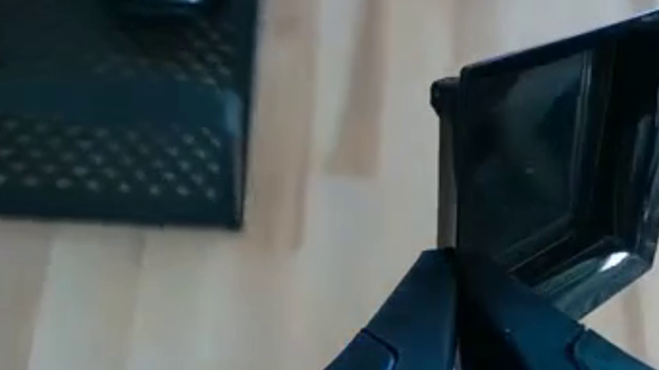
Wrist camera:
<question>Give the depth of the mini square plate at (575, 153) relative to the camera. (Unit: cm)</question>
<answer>Its depth is about 12.2 centimeters.</answer>
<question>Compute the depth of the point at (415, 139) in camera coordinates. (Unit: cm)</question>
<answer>40.5 centimeters from the camera.</answer>
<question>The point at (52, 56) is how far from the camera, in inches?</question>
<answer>I'd estimate 15.4 inches.</answer>
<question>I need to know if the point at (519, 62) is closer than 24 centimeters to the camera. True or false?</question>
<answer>True.</answer>
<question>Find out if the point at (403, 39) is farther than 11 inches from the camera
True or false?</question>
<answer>True.</answer>
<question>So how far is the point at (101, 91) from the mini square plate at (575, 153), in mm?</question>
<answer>Estimated: 166 millimeters.</answer>
